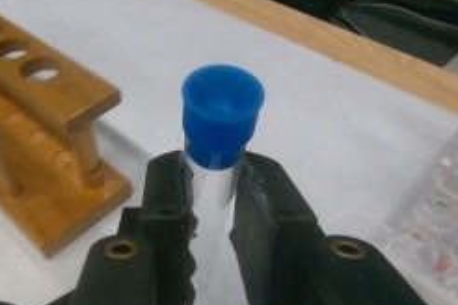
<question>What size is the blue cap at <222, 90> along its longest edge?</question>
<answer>1.9 centimeters</answer>
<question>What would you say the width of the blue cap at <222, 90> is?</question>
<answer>1.2 centimeters</answer>
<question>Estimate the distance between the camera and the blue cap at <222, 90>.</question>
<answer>7.2 centimeters</answer>
